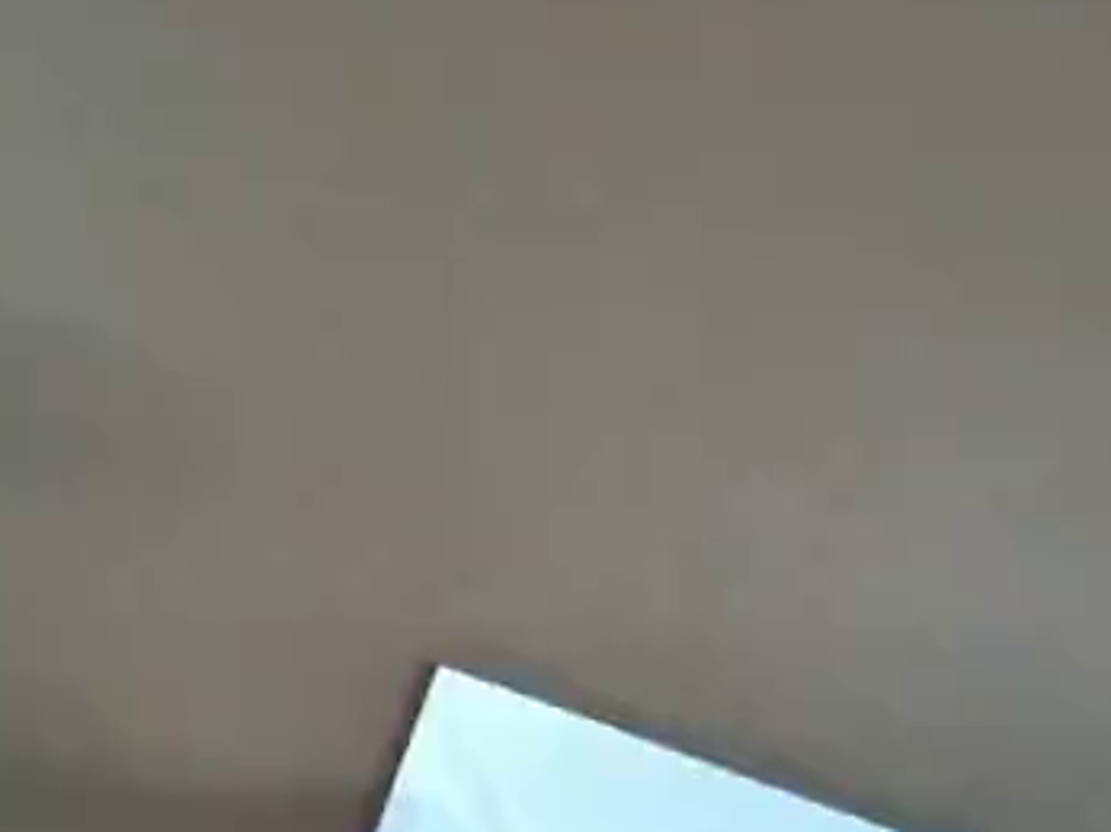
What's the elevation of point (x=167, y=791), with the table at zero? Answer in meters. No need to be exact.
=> 0.00 metres
